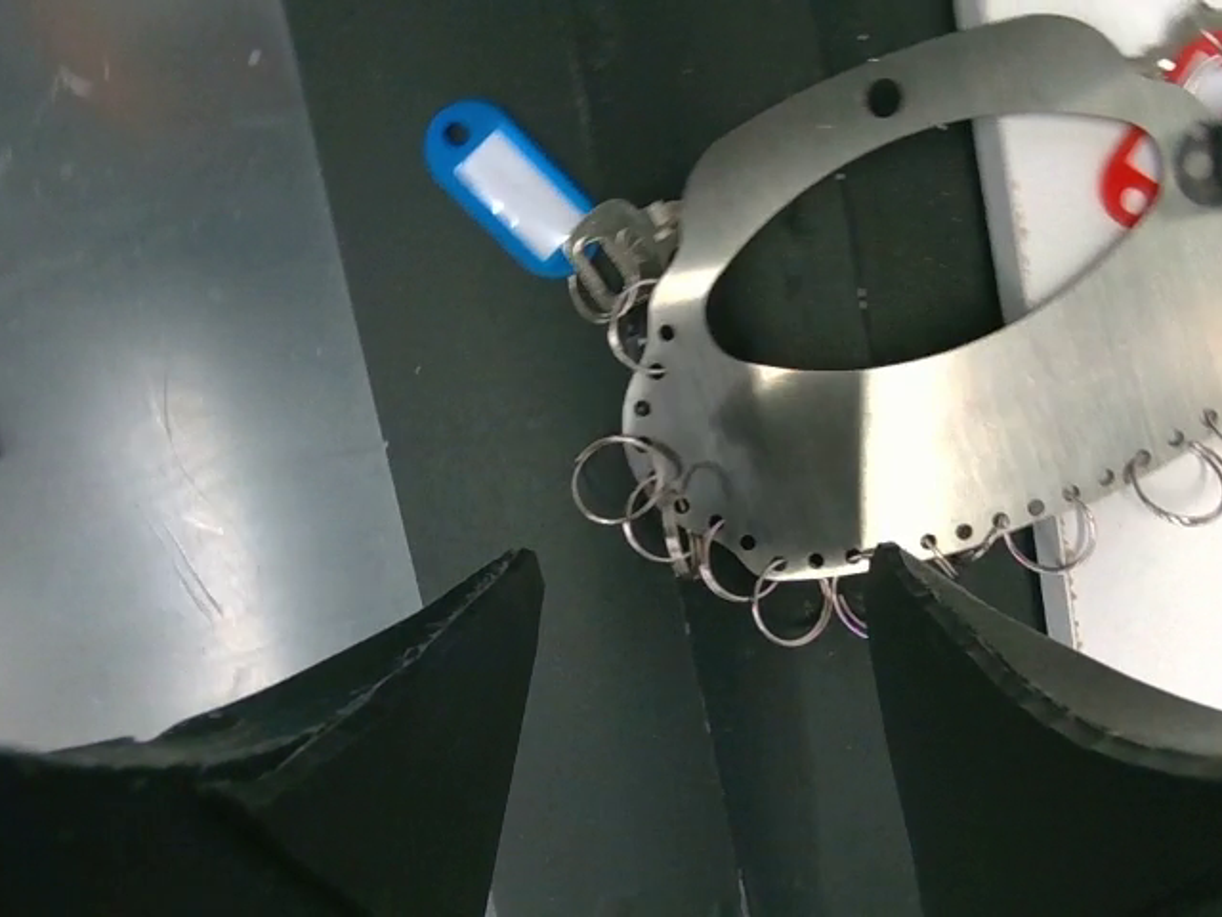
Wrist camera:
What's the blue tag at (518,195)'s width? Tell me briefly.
Around 0.022m, I'd say.
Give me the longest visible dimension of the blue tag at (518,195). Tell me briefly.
Around 0.043m long.
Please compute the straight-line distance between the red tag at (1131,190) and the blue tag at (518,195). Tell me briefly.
It's about 0.149m.
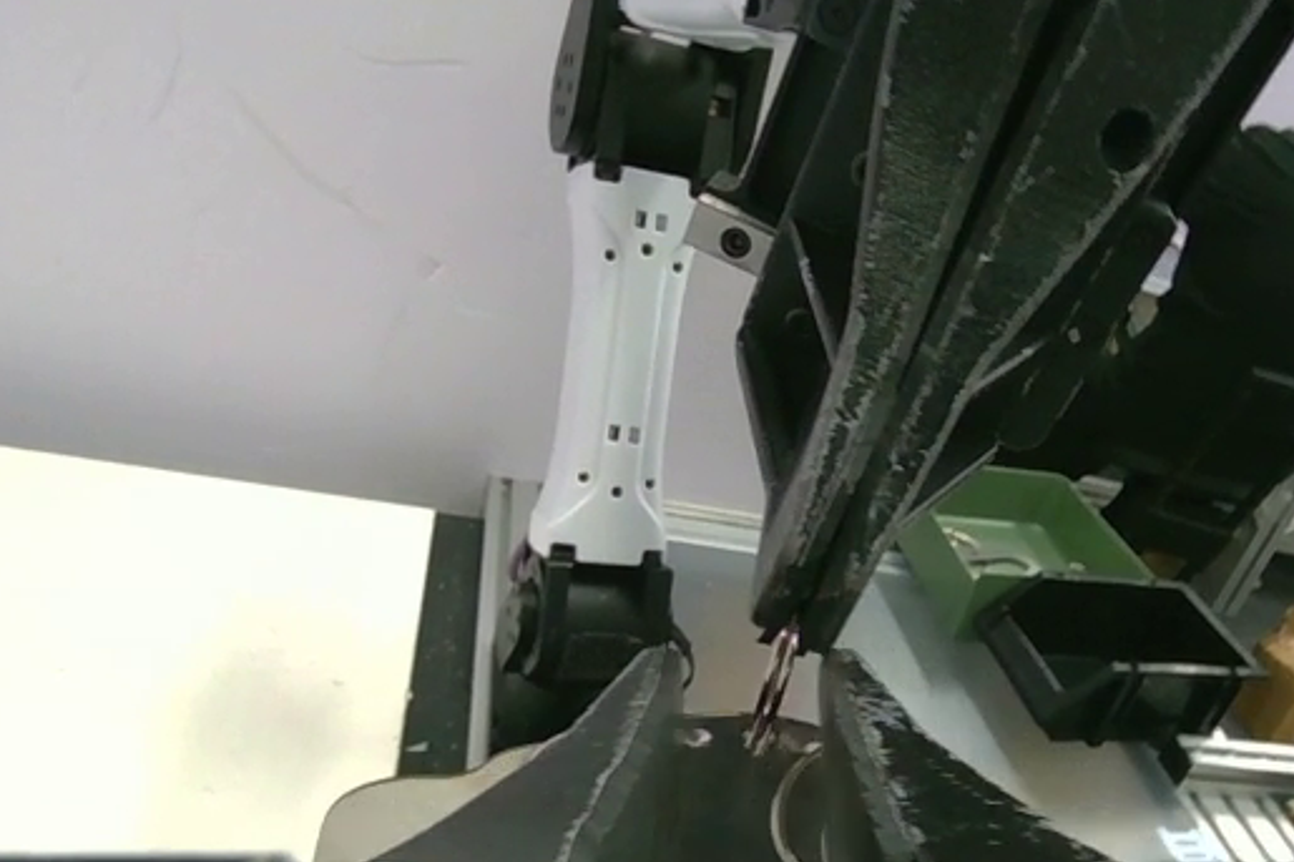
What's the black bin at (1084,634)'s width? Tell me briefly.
Around 0.198m, I'd say.
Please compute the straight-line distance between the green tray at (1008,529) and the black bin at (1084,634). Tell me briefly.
It's about 0.199m.
